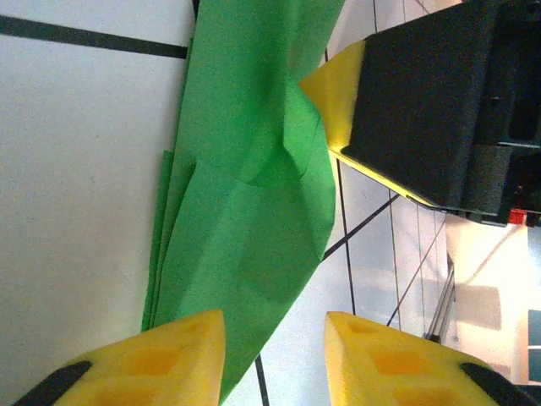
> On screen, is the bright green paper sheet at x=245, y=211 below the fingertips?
No.
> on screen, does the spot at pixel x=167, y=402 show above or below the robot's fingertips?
The spot at pixel x=167, y=402 appears below the robot's fingertips in the camera image.
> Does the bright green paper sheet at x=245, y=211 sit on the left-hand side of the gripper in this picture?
Yes
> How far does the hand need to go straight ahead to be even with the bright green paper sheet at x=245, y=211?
Close to 4.2 centimetres.
